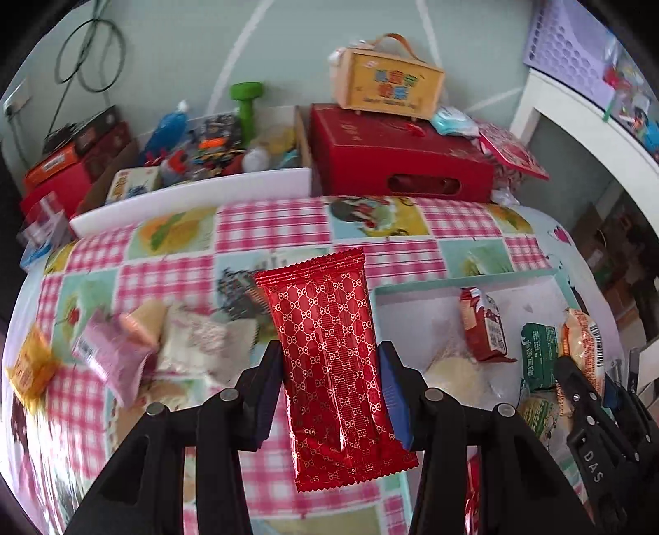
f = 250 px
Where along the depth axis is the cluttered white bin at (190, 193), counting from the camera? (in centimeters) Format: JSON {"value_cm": 28}
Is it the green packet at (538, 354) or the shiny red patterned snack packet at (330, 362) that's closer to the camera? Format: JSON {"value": "shiny red patterned snack packet"}
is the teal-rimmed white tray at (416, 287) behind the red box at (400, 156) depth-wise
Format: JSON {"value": false}
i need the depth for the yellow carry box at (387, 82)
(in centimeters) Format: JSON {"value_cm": 36}
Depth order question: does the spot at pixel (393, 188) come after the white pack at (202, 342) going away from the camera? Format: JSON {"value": true}
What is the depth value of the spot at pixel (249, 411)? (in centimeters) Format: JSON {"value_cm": 7}
